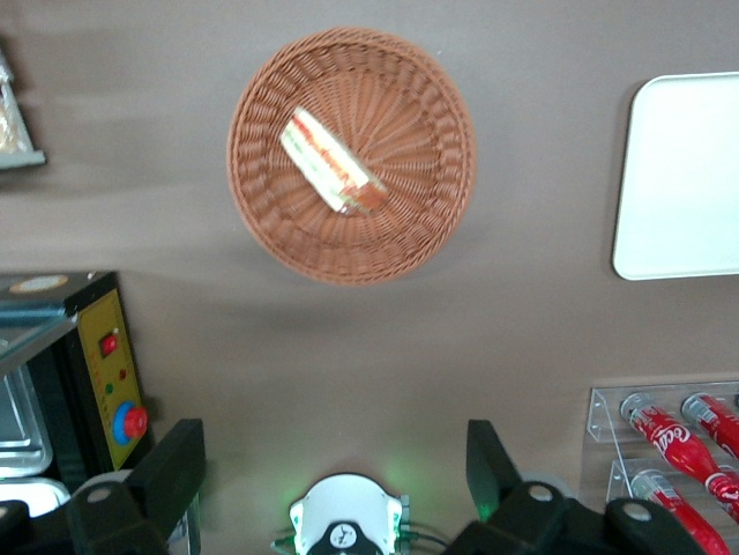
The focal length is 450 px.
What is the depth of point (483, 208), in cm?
60.2
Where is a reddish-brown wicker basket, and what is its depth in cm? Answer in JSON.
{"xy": [404, 249], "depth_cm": 58.1}
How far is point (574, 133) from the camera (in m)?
0.57
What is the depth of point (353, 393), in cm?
69.3
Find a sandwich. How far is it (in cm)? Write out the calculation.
Location: (334, 161)
Opposite edges: (310, 184), (347, 148)
Size in pixels = √((347 - 310)² + (184 - 148)²) = 52 px
Actual size ≈ 5.5 cm
Depth = focal length · actual size / size in pixels = 450 · 5.5 / 52 = 47.6 cm
